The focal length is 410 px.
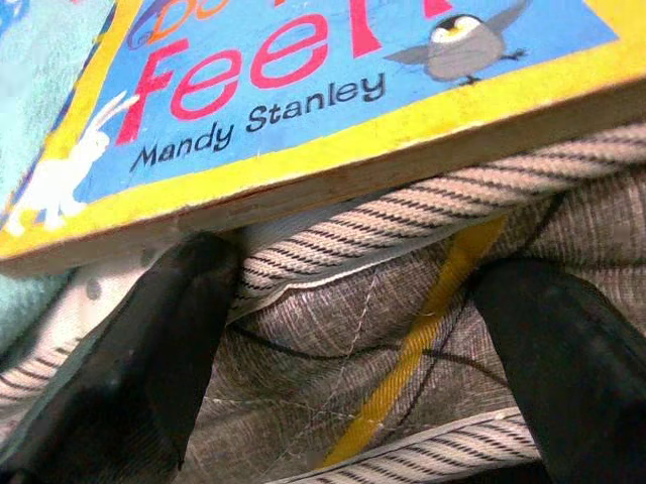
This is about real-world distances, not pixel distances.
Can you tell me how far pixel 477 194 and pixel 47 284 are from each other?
0.122m

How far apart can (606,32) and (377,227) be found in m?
0.047

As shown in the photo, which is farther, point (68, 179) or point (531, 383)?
point (68, 179)

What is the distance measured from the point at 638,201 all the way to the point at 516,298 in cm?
2.9

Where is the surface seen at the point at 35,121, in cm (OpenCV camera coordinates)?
(-10.7, -4.4, 15.2)

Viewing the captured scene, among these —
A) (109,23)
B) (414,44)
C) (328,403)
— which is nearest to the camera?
(414,44)

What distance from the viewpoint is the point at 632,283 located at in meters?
0.087

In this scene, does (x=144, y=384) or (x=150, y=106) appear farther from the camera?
(x=150, y=106)

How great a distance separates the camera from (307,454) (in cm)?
11.3

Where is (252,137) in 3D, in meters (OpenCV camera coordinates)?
(-0.015, -0.021, 0.087)

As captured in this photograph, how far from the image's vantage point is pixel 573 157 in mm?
66

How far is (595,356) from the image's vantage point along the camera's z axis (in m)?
0.062

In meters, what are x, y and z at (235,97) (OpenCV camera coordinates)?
(-0.021, -0.034, 0.098)

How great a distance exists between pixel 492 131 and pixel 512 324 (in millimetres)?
40

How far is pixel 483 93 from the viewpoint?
0.065 meters

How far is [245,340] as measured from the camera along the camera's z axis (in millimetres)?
101

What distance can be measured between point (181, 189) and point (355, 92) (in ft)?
0.139

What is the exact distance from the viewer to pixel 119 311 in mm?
67

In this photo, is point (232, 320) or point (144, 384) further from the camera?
point (232, 320)

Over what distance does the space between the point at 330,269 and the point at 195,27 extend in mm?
96

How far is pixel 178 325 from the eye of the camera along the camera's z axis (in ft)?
0.221

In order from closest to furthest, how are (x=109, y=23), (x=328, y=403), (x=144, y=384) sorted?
(x=144, y=384) → (x=328, y=403) → (x=109, y=23)

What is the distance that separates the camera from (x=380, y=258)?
8.3 cm
